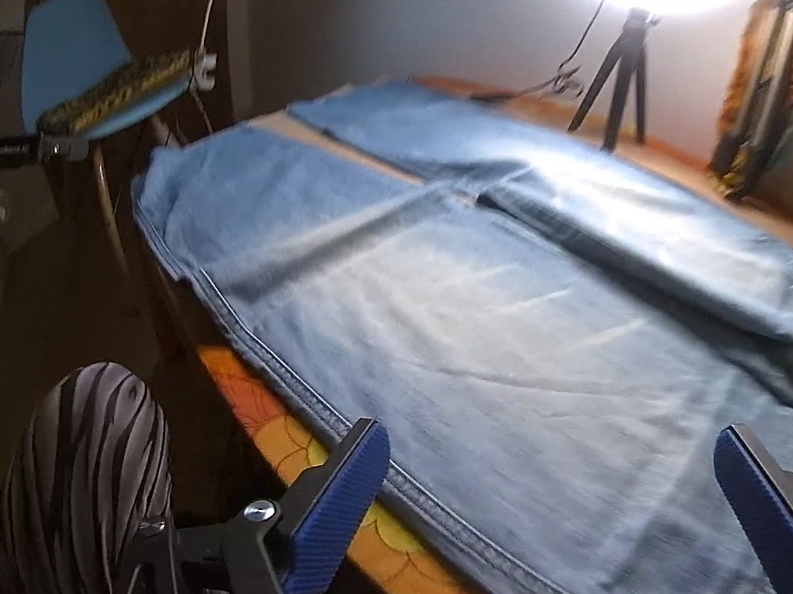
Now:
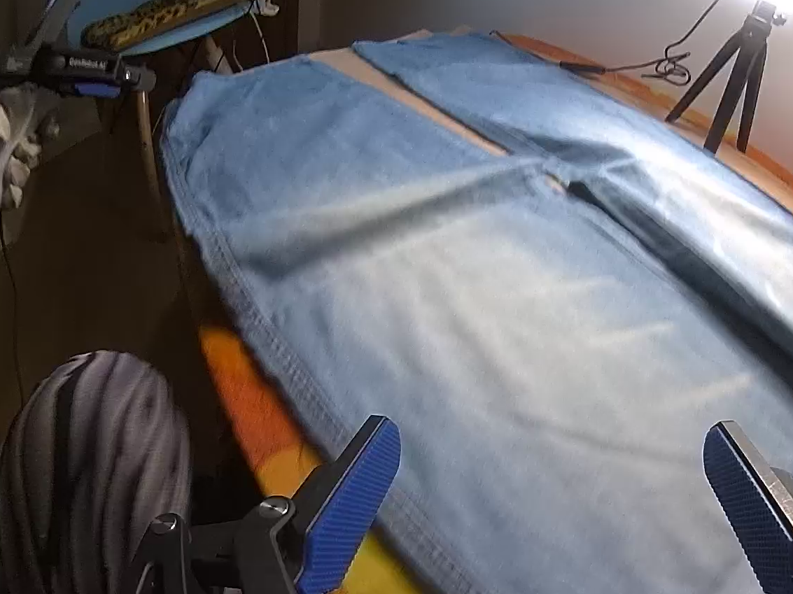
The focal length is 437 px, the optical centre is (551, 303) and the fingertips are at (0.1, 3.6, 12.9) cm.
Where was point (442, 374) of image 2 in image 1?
[385, 347]
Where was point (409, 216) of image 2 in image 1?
[350, 240]
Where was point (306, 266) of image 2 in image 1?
[275, 287]
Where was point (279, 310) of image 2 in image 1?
[258, 322]
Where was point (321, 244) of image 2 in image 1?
[285, 269]
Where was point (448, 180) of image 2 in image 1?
[378, 209]
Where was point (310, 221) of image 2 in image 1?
[275, 253]
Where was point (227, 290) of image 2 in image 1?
[217, 311]
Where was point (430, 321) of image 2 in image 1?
[374, 312]
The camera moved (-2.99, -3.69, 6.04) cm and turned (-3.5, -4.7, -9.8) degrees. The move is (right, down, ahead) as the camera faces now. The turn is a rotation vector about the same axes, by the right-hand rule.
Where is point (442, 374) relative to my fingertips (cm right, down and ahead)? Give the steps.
In image 1: (385, 347)
Lens distortion: small
Corrected for the turn = (385, 347) rotated by (3.5, 4.7, 9.8) degrees = (422, 294)
Shift in y = 294 − 374 = -80 px
Pixels from centre = 294 − 303 = -9 px
Depth = (focal length × move down − pixels from centre × move ahead) / shift = (437 × (-3.69) − (-9) × 6.04) / (-80) = (-1612.53 − (-54.36)) / (-80) = -1558.17 / (-80) = 19.5 cm
Right of the camera ≈ -5.0 cm
Down from the camera ≈ 3.3 cm
Offset = (right, down, depth) − fingertips = (-5.0, 3.3, 19.5) − (0.1, 3.6, 12.9) = (-5.1, -0.3, 6.6) cm
If I closed now, would that point be between the fingertips? no
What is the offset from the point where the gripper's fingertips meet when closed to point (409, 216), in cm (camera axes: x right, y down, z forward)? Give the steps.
In image 1: (350, 240)
Lens distortion: too large to triangulate
Depth by eye ≈ 24.6 cm
Right of the camera ≈ -8.4 cm
Down from the camera ≈ -5.1 cm
Offset = (right, down, depth) − fingertips = (-8.4, -5.1, 24.6) − (0.1, 3.6, 12.9) = (-8.5, -8.7, 11.7) cm
If I closed now, would that point be between the fingertips? no
